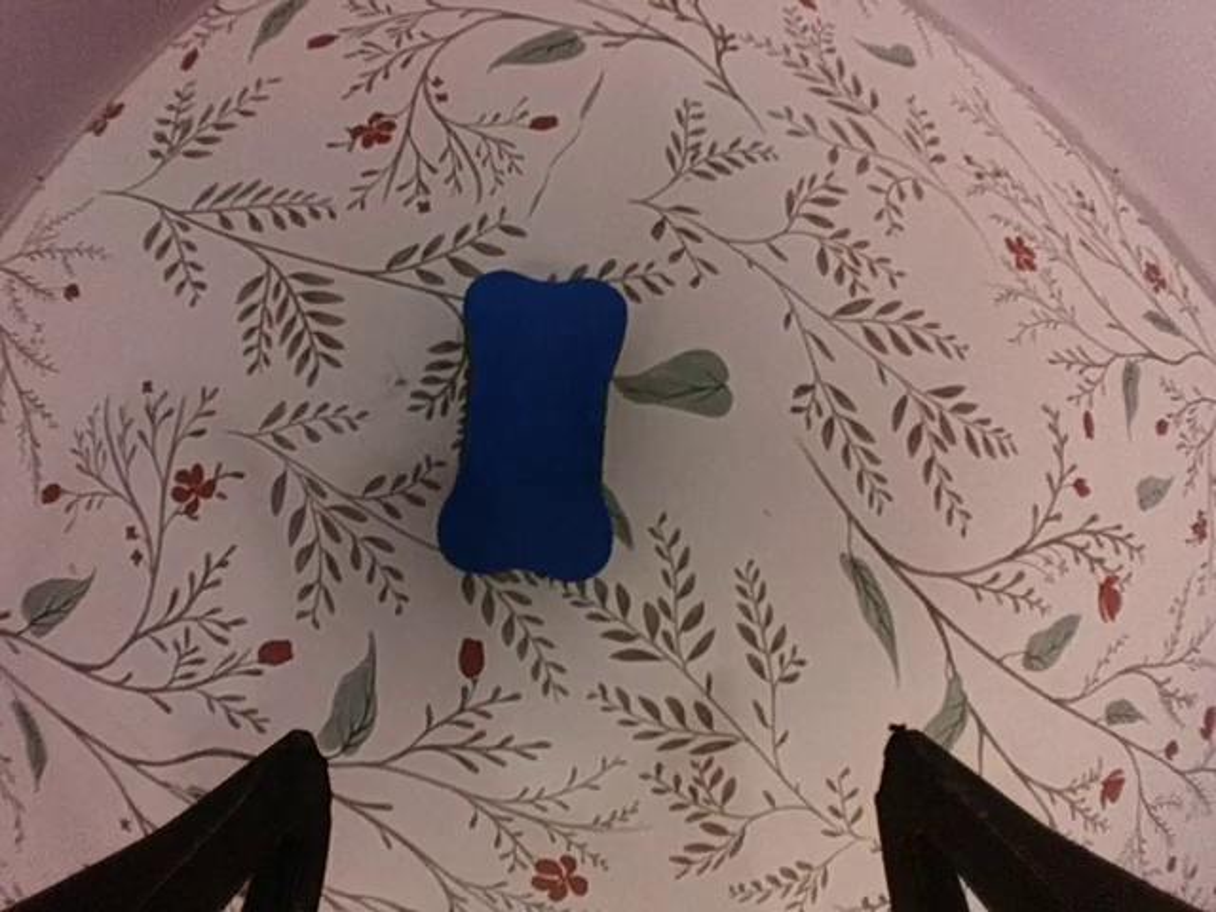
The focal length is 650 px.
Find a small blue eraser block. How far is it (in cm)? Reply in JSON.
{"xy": [525, 508], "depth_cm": 13.8}
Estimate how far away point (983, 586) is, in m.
0.171
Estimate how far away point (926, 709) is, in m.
0.162
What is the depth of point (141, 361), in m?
0.150
